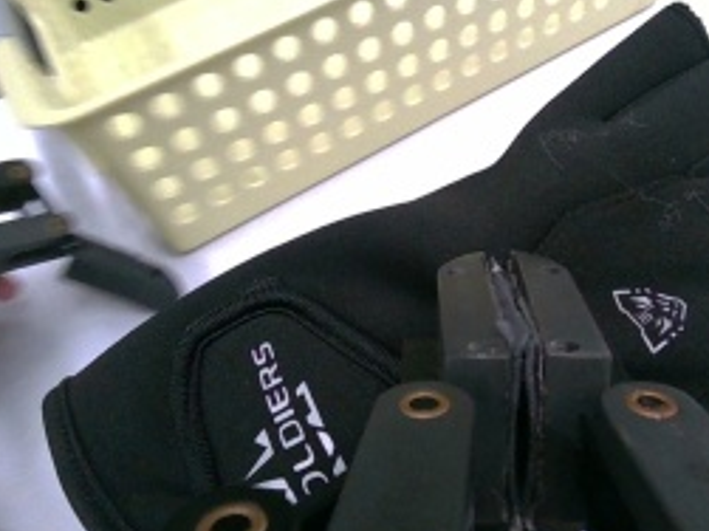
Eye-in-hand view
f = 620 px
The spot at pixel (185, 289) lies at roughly 26.1 cm from the camera.
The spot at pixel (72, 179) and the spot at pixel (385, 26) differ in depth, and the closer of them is the spot at pixel (385, 26).
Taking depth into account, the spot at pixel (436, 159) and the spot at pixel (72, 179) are 17.3 cm apart.
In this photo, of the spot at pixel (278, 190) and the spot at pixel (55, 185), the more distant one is the spot at pixel (55, 185).
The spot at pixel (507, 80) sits 28.6 cm from the camera.
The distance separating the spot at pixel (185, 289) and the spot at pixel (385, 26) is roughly 13.1 cm.
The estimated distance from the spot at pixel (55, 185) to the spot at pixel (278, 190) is 11.7 cm.
